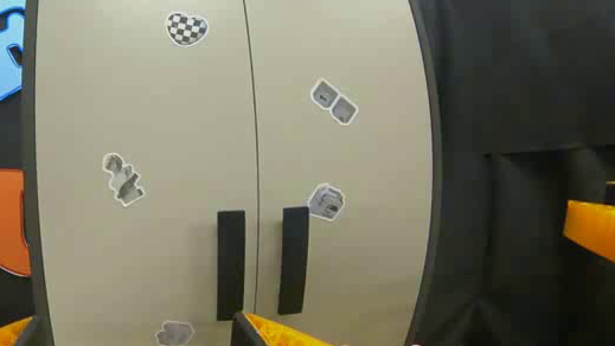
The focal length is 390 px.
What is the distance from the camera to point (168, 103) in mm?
353

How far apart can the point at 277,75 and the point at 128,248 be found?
262 mm

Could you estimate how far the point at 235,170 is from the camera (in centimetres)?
38.4

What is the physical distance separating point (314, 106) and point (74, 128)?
0.261m

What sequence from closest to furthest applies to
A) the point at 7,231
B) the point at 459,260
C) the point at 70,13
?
the point at 70,13 < the point at 7,231 < the point at 459,260

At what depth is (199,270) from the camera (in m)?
0.371

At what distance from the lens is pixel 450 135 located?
2.871 feet

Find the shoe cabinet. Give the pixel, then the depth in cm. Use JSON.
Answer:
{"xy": [220, 141], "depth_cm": 37.7}

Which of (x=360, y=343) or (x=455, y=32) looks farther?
(x=455, y=32)

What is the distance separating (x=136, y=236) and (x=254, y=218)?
0.405 feet

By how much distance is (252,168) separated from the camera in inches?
15.43

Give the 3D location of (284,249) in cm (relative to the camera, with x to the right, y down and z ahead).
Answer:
(-2.1, 9.2, 40.1)

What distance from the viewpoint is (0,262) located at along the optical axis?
60.0cm

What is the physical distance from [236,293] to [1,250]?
61.6 centimetres

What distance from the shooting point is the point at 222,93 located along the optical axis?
377 mm

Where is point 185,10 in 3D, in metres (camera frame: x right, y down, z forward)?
(-0.118, -0.201, 0.360)

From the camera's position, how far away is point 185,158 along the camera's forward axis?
361mm

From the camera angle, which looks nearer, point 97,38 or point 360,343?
point 97,38
